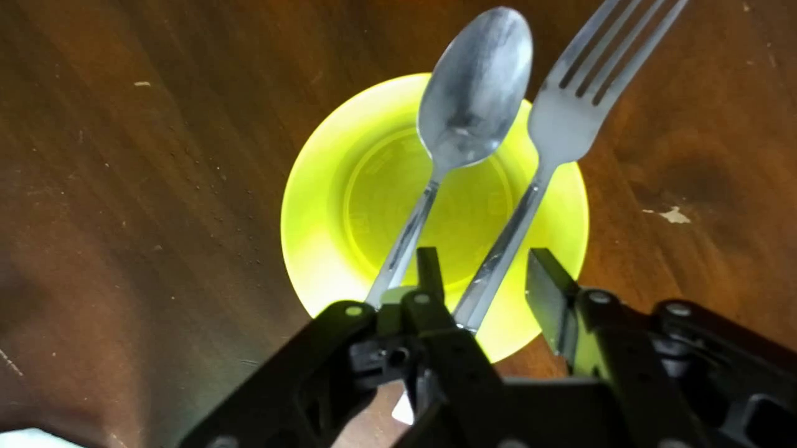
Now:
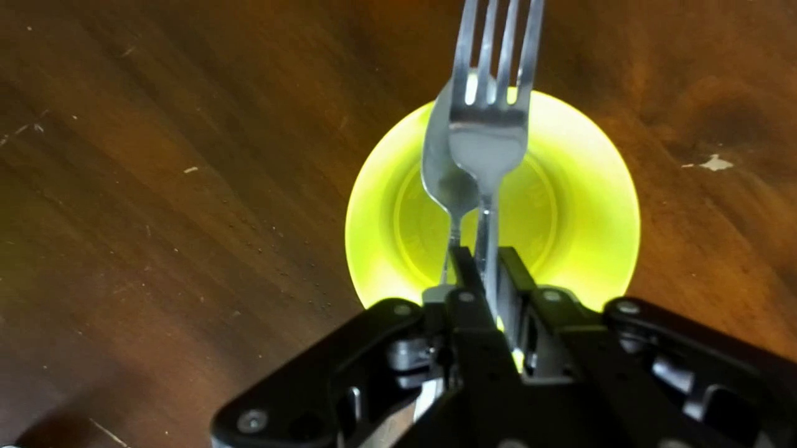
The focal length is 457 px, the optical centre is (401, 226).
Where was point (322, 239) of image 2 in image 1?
[266, 193]
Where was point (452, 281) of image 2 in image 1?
moved
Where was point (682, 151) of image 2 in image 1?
[647, 196]
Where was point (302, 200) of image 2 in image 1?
[254, 147]
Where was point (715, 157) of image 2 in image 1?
[675, 209]
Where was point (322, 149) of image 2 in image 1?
[288, 99]
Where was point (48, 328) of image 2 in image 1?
out of view
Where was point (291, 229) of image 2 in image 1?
[236, 174]
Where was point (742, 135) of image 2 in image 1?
[706, 194]
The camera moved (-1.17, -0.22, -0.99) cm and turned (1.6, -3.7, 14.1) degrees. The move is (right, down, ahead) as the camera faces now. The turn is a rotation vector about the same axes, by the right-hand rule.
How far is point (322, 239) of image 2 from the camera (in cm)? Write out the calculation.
In image 1: (266, 193)
Lens distortion: small
Corrected for the turn = (266, 193) rotated by (-1.6, 3.7, -14.1) degrees = (295, 236)
Parallax in x = 295 - 322 = -27 px
Pixels from centre = 295 - 401 = -106 px
Depth = (focal length * move right - pixels from centre * move ahead) / parallax = (457 * (-1.17) - (-106) * (-0.99)) / (-27) = (-534.69 - 104.94) / (-27) = -639.63 / (-27) = 23.7 cm
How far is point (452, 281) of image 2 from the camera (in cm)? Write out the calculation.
In image 1: it moved, so can't triangulate
Depth ~ 15.2 cm
